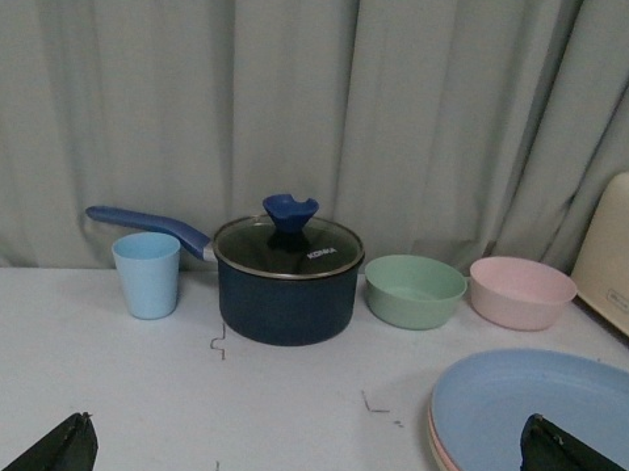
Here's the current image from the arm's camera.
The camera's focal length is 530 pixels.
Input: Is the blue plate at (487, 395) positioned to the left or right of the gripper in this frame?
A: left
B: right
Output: B
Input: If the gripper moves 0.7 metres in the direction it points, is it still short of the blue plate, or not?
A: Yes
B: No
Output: B
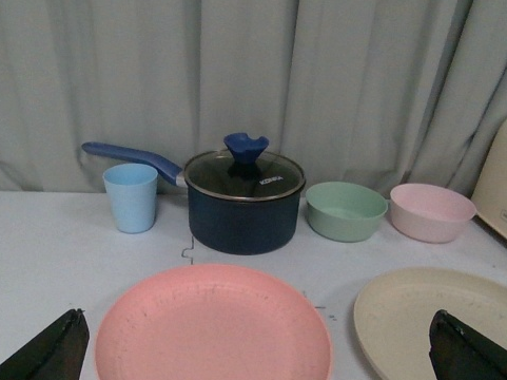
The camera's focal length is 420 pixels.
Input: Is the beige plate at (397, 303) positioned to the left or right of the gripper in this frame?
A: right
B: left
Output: A
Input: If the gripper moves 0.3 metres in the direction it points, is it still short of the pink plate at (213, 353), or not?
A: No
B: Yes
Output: A
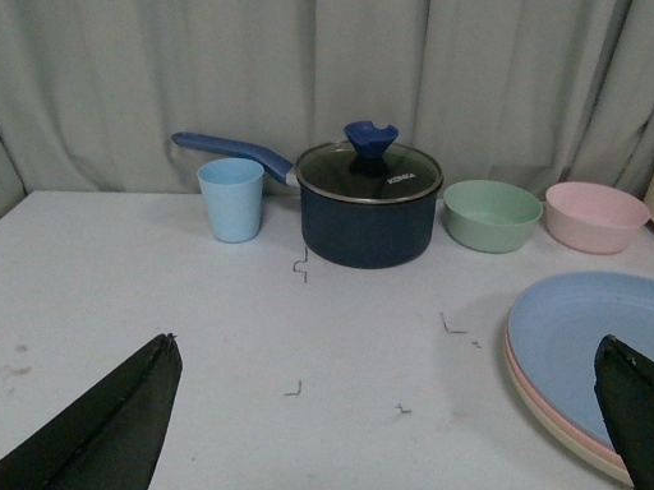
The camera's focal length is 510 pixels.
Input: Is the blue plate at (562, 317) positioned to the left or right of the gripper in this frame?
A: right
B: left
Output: A
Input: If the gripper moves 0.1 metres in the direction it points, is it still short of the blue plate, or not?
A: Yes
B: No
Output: A
